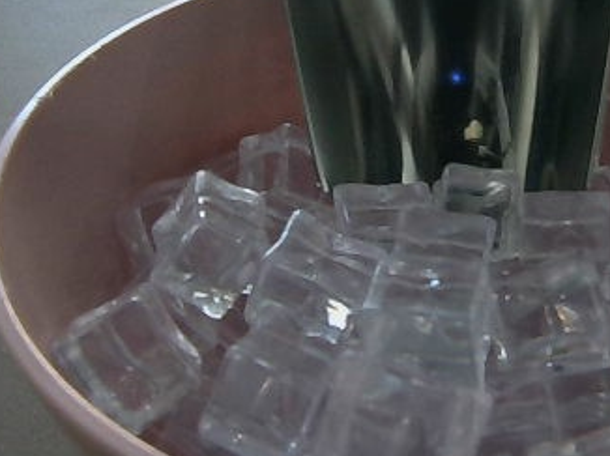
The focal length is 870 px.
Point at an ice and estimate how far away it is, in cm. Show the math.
Position in the image: (120, 335)
Edge pixels: (94, 308), (165, 414)
Apparent span = √((165 - 94)² + (414 - 308)²) = 128 px
Actual span ≈ 2.7 cm
Distance = focal length × actual span / apparent span = 870 × 2.7 / 128 = 18.4 cm
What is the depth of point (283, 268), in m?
0.193
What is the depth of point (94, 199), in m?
0.227
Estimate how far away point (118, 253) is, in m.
0.230
